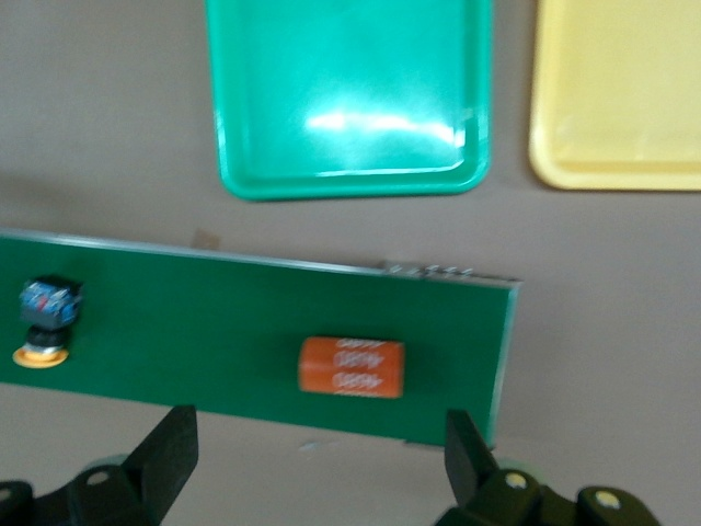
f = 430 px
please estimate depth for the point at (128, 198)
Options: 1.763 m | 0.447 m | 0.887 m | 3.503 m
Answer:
0.447 m
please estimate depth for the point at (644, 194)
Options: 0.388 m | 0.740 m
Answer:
0.388 m
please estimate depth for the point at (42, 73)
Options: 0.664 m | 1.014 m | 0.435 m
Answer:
0.435 m
